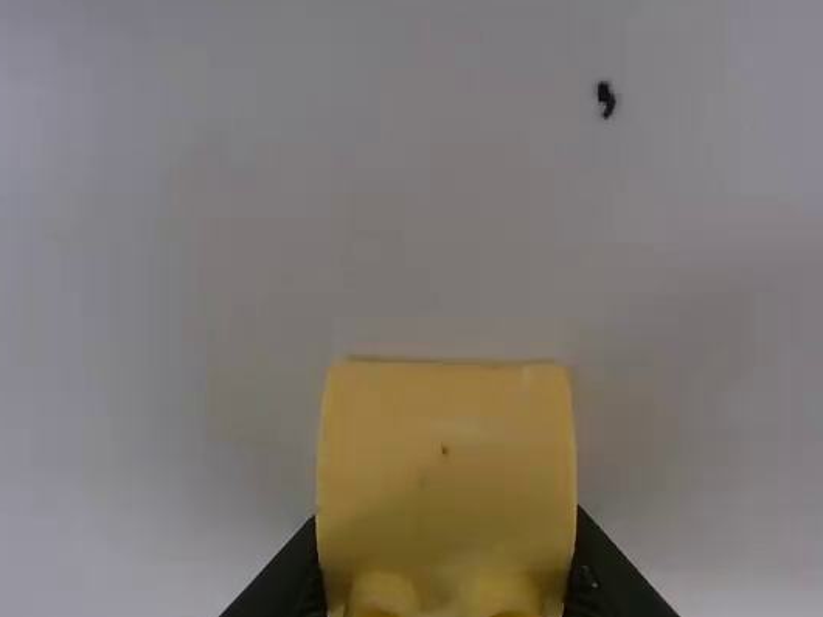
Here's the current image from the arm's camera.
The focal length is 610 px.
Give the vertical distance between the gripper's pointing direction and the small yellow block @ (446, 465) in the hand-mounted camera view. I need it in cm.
up: 2.4
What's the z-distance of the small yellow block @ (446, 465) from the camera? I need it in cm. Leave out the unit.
7.4
